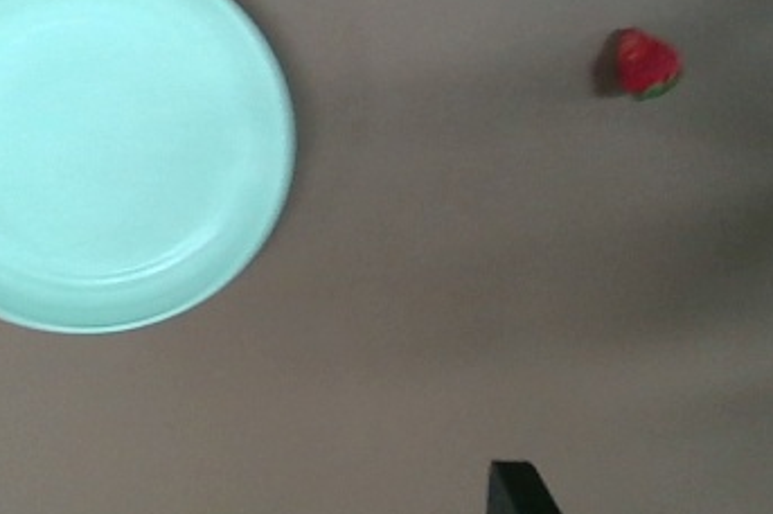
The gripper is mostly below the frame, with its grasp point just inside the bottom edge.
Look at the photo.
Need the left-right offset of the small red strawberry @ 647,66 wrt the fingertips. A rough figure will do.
right 8 inches

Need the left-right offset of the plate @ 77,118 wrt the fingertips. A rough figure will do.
left 4 inches

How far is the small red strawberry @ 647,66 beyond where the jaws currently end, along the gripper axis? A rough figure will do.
11 inches

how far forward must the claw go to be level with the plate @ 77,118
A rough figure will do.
11 inches

